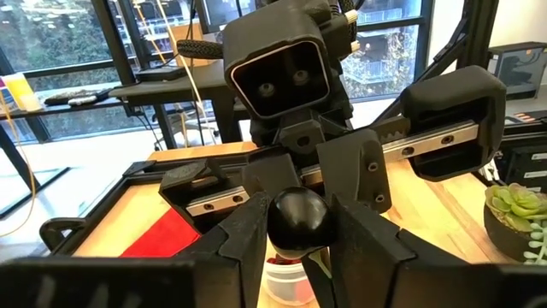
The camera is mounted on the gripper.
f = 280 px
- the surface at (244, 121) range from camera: 0.9 meters
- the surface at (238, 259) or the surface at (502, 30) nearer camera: The surface at (238, 259)
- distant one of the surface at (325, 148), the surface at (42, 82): The surface at (42, 82)
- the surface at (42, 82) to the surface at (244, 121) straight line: 3.4 meters
